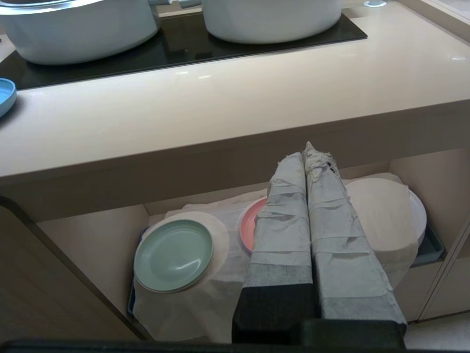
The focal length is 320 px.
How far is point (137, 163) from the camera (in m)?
0.412
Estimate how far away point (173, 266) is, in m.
0.737
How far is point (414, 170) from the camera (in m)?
0.852
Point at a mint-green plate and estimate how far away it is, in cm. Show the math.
Pixel: (176, 249)
Edges: (135, 256), (211, 256)
Size in pixels = 211 − 135 = 76 px
Physical size ≈ 18.5 cm
Depth = focal length × physical size ÷ size in pixels = 320 × 18.5 ÷ 76 = 77.9 cm
